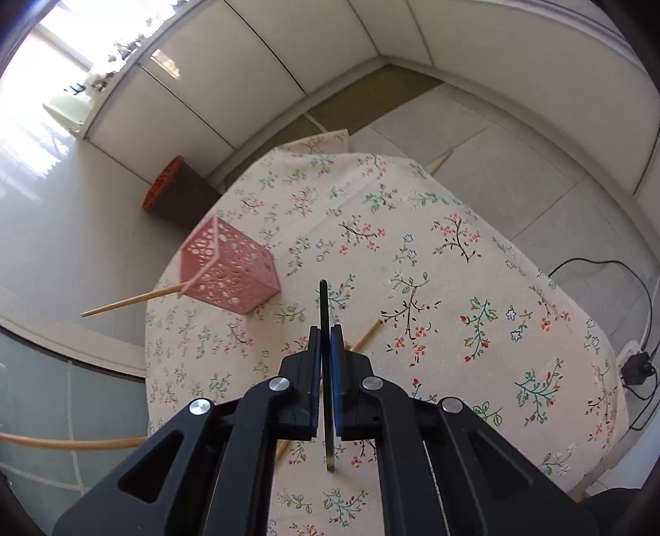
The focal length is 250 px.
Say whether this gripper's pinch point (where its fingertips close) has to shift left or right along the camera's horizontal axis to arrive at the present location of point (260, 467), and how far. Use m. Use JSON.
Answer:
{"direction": "left", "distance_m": 0.017}

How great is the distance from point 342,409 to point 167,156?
1.233 meters

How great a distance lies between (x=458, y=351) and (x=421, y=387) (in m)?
0.044

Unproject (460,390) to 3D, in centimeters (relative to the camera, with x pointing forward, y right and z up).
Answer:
(17.1, 10.9, -9.6)

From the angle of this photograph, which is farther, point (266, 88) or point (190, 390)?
point (266, 88)

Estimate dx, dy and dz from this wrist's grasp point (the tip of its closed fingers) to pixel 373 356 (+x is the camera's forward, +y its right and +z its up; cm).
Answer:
(9.2, 4.2, -4.0)

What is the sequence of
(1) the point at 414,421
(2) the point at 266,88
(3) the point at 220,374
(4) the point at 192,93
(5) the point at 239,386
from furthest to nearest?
(2) the point at 266,88 → (4) the point at 192,93 → (3) the point at 220,374 → (5) the point at 239,386 → (1) the point at 414,421

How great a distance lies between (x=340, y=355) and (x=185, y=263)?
254 mm

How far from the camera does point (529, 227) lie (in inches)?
15.81

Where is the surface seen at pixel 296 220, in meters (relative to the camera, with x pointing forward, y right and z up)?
(0.345, -0.041, 0.072)

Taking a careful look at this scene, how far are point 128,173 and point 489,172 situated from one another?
1360 mm

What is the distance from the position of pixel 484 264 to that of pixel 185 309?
45.8cm

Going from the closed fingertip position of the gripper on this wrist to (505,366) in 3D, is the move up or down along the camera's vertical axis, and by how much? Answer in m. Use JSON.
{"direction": "down", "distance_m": 0.040}

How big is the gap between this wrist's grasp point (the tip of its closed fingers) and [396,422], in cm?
7.1

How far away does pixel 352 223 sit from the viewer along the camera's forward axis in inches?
11.51

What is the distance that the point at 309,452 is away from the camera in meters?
0.210

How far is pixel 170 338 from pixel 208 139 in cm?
91.4

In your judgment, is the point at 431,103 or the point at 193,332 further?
the point at 431,103

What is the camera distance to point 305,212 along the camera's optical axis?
0.344 meters

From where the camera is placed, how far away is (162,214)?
84.0 centimetres

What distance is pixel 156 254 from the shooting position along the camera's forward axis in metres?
0.823

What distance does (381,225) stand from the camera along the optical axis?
0.271 meters

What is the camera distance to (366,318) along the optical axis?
23.9cm

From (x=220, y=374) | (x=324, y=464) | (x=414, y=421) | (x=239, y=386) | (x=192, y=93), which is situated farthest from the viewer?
(x=192, y=93)

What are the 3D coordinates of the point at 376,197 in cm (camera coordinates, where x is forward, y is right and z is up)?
(29.0, 6.0, 9.0)

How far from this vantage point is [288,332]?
10.99 inches

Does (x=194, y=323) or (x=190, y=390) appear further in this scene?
(x=194, y=323)
